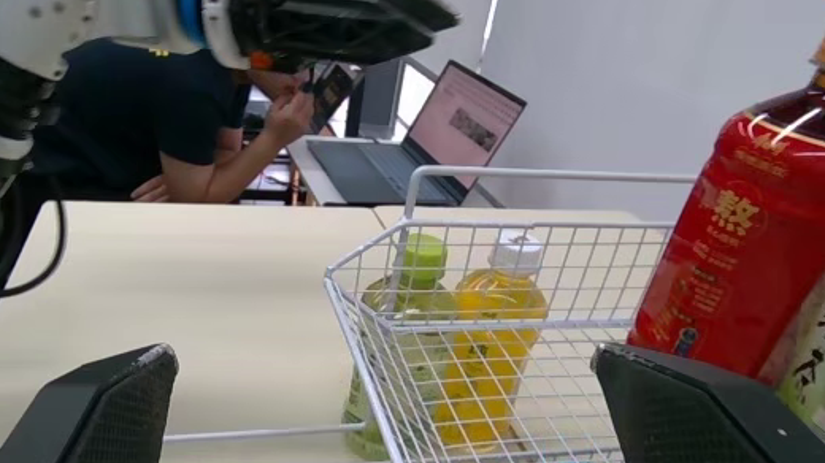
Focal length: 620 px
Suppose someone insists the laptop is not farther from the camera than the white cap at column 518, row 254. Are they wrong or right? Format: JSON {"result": "wrong"}
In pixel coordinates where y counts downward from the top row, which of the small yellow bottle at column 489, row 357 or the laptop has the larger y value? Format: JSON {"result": "the small yellow bottle"}
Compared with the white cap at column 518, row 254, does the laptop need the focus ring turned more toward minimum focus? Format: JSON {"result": "no"}
